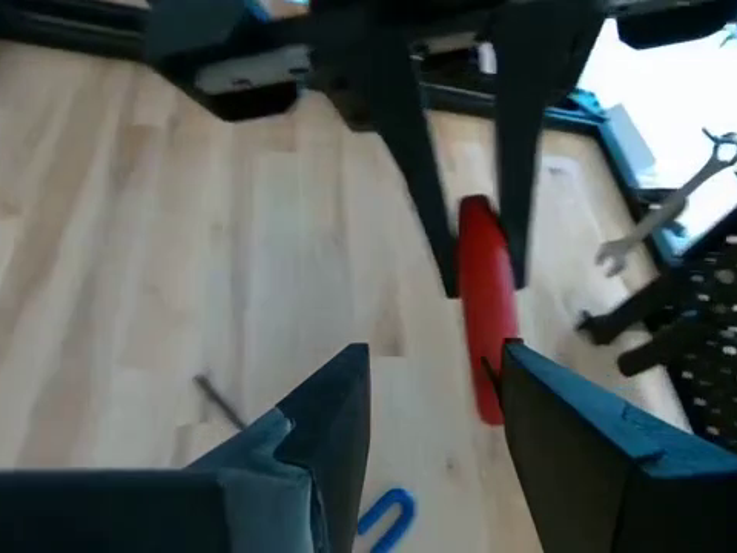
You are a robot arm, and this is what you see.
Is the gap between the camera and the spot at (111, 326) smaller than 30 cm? no
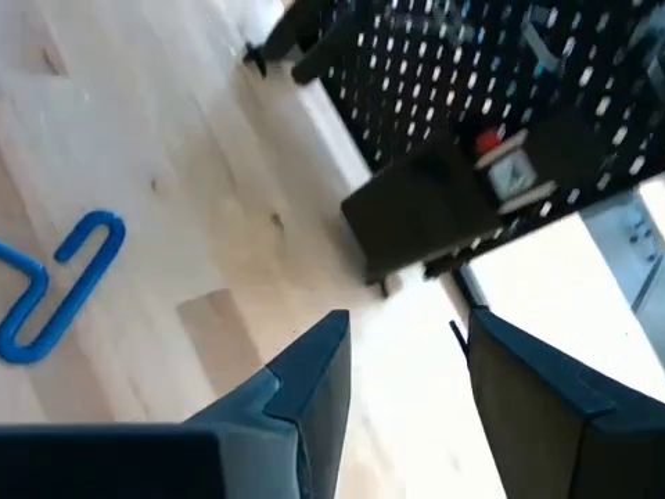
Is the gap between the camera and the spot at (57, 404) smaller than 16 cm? no
